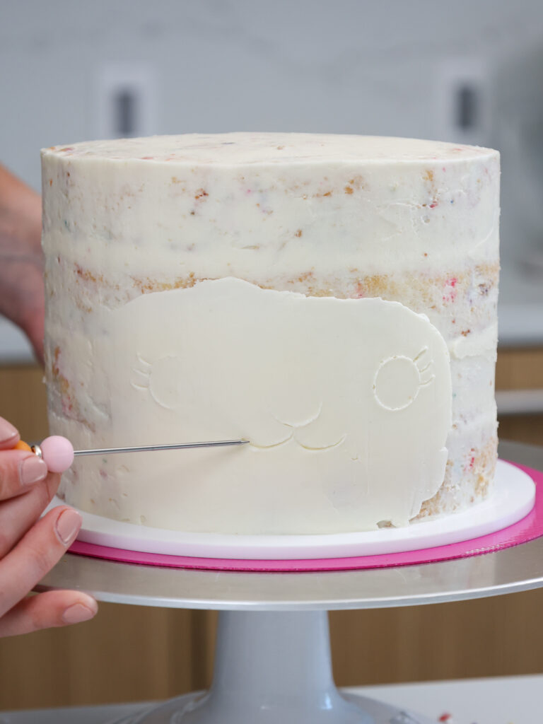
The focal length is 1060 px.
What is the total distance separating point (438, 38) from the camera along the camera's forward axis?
2480mm

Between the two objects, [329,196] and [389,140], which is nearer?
[329,196]

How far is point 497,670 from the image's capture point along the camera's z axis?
2238 mm

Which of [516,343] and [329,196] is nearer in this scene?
[329,196]

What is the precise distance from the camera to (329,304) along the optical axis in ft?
2.77

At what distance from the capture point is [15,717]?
1198 millimetres

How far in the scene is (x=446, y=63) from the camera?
2490 mm

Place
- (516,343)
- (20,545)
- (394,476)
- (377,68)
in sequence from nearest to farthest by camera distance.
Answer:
(20,545) < (394,476) < (516,343) < (377,68)

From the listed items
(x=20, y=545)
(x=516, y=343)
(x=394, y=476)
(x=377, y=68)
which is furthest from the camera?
(x=377, y=68)

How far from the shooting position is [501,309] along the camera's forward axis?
84.0 inches

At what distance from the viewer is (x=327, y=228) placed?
842 mm

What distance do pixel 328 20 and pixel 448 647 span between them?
141cm

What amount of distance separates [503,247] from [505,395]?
1.94 ft

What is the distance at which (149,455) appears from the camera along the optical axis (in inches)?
35.0

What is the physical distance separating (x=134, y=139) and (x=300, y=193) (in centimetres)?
26

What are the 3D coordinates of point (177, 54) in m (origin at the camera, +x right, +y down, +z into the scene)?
(-0.21, -0.69, 2.37)

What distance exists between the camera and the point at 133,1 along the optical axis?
7.71ft

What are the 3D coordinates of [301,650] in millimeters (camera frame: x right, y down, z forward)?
(28, 267, 976)

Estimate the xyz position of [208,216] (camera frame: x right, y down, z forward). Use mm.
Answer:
(-50, -115, 838)

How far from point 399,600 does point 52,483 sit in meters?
0.27

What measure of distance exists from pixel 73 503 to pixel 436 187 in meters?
0.43

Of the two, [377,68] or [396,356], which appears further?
[377,68]

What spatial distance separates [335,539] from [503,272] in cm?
172
